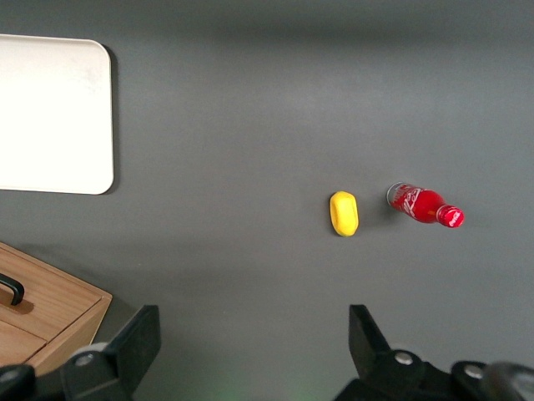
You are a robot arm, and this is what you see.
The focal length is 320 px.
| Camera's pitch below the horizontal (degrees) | 81 |
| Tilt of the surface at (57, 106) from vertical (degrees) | 90 |
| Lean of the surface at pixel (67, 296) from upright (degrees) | 4 |
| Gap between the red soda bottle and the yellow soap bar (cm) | 6 |
